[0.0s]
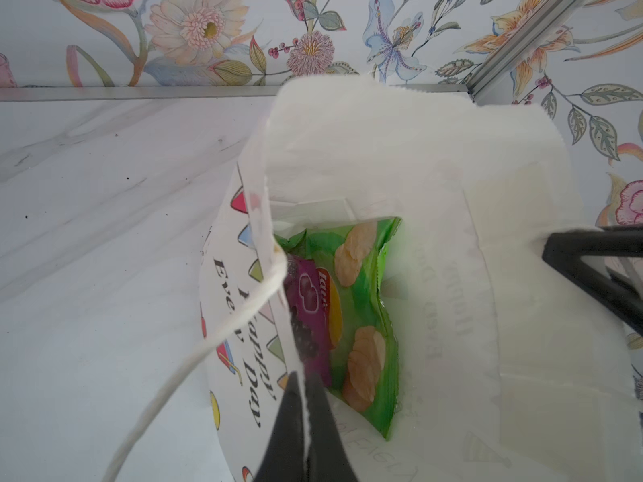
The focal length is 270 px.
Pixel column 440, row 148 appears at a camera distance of 0.17 m.
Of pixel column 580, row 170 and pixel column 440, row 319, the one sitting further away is pixel column 580, row 170.
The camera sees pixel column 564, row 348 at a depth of 0.17 m.
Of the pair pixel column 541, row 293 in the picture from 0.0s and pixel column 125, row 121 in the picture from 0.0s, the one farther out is pixel column 125, row 121 in the picture from 0.0s.
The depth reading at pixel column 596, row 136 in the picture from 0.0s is 0.55 m.
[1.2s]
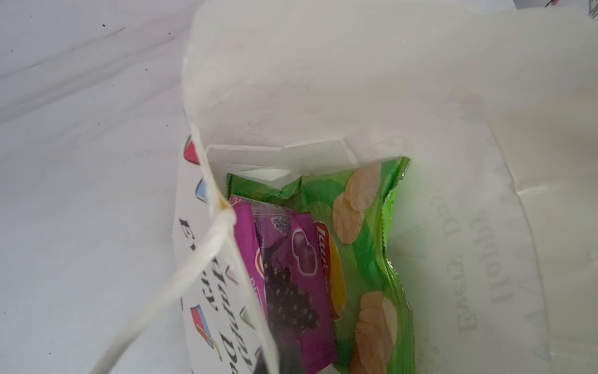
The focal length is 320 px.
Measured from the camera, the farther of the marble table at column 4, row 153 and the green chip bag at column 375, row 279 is the marble table.
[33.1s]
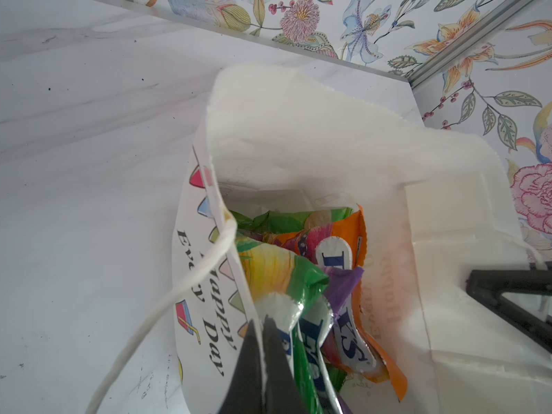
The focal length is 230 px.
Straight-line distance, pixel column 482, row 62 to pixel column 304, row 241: 0.80 m.
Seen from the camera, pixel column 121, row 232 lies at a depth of 0.27 m.
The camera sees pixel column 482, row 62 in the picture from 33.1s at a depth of 0.64 m.
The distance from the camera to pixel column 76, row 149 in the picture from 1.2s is 0.30 m.
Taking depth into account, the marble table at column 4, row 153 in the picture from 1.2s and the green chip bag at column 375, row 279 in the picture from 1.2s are 0.35 m apart.
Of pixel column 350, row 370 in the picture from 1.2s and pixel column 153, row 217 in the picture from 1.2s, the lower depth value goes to pixel column 350, row 370 in the picture from 1.2s.
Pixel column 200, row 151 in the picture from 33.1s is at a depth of 0.09 m.
